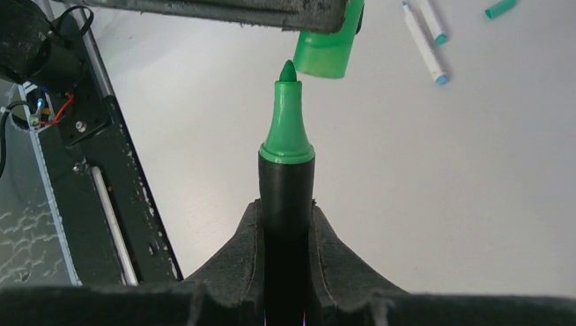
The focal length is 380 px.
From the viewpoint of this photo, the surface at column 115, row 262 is 44.5 cm away.
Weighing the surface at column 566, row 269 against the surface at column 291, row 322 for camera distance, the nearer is the surface at column 291, row 322.
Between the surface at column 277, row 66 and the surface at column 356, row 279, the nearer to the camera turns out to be the surface at column 356, row 279.
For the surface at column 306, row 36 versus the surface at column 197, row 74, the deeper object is the surface at column 197, row 74.
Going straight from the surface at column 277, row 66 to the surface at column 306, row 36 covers 35.7 cm.
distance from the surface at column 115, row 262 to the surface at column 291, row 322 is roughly 39.1 cm
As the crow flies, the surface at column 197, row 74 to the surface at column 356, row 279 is 45.0 cm.
